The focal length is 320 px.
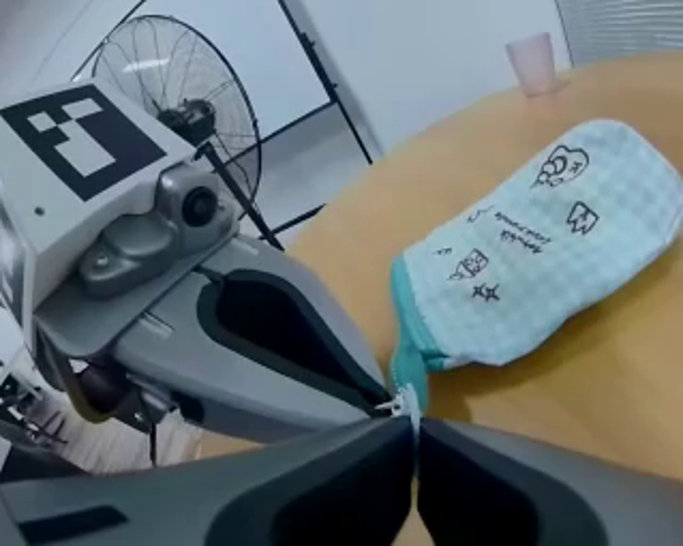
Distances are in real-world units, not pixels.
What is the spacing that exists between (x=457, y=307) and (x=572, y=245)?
0.075m

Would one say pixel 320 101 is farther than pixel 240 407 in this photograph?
Yes

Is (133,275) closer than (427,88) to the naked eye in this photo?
Yes

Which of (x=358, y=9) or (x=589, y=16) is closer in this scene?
(x=589, y=16)

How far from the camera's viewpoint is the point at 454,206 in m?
0.316

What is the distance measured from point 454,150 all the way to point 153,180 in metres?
0.419

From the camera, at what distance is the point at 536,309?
144 millimetres

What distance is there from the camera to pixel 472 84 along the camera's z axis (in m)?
1.457

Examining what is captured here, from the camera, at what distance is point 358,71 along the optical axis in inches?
61.61

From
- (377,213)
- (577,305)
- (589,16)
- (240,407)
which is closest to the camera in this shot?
(240,407)

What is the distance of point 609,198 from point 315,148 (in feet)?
6.174

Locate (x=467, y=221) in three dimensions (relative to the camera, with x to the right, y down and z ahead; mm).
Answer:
(88, -37, 215)

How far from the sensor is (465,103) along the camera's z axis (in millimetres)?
1528

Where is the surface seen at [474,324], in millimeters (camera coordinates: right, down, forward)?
(71, 29, 164)

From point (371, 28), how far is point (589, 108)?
1.495m

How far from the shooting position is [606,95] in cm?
33.3

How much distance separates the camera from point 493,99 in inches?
22.33

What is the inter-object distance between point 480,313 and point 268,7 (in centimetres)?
165.1

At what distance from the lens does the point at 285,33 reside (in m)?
1.286

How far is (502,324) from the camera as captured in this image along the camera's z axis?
0.152 m

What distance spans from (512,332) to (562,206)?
80 millimetres

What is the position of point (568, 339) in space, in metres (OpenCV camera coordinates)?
(0.119, 0.037, 0.143)

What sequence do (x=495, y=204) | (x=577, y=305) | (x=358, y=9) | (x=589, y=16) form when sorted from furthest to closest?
(x=358, y=9) → (x=589, y=16) → (x=495, y=204) → (x=577, y=305)
